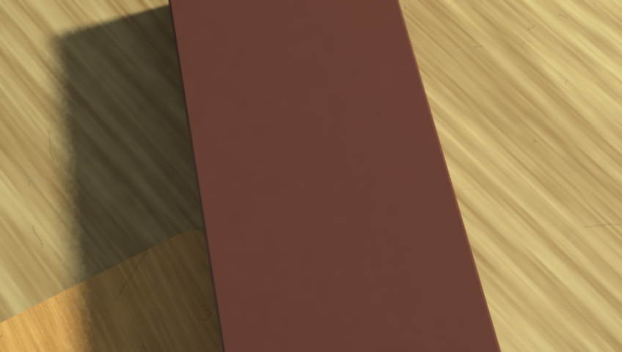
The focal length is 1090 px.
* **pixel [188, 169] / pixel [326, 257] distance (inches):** 2.8
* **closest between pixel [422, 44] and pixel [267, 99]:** pixel [267, 99]
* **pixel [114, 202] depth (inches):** 13.4
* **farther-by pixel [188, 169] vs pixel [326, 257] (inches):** 2.0
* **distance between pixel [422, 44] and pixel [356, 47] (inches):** 1.8
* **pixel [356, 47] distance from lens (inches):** 13.0
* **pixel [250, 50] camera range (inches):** 13.0
